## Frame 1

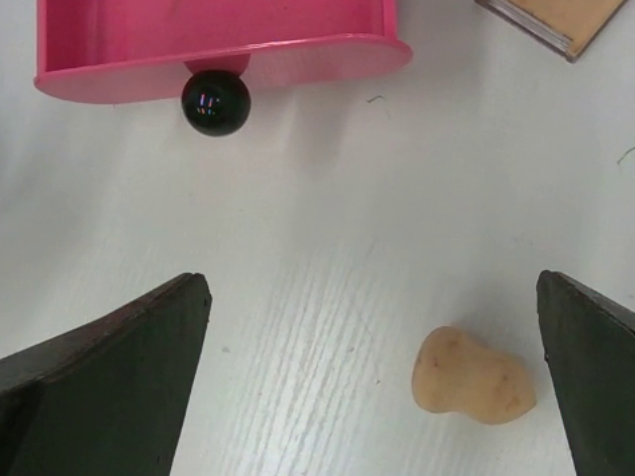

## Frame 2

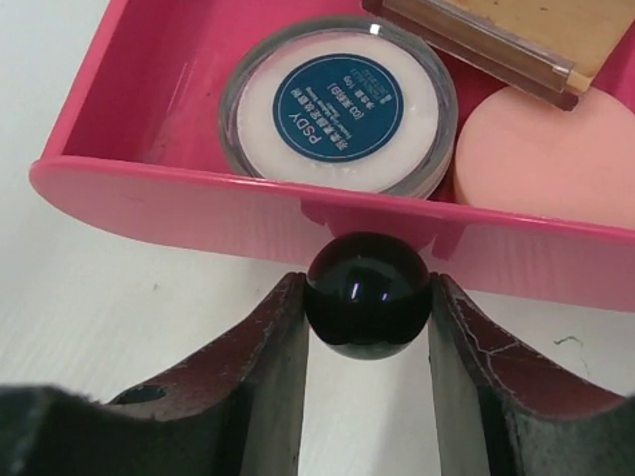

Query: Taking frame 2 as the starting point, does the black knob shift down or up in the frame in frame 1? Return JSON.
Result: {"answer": "up"}
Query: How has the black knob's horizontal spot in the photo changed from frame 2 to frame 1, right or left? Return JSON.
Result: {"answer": "left"}
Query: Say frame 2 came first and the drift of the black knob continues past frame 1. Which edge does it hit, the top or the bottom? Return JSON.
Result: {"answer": "the top"}
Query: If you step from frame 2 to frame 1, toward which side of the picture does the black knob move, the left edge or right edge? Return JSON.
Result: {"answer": "left edge"}
